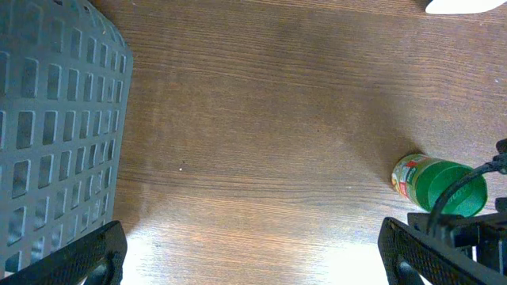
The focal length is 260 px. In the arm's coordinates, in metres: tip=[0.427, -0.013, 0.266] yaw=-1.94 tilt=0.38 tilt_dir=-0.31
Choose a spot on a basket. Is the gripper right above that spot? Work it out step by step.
Basket: at (55, 135)
Going straight down, the gripper lands at: (258, 151)
Offset right in the image ~ -0.174 m
Offset up in the image ~ 0.029 m
Image right, in the arm's axes = (cos(yaw), sin(yaw)) = (cos(-1.94), sin(-1.94)) = (-0.361, -0.933)
Image up, in the arm's axes = (-sin(yaw), cos(yaw)) = (0.933, -0.361)
Move = offset right * image right + offset up * image up = -0.174 * (-0.361, -0.933) + 0.029 * (0.933, -0.361) = (0.090, 0.152) m
Goal = tip + move = (0.427, -0.013) + (0.090, 0.152) = (0.517, 0.139) m
Length of the move = sqrt(0.090**2 + 0.152**2) = 0.177 m
Lined up (within 0.02 m)? 0.177 >= 0.02, so no
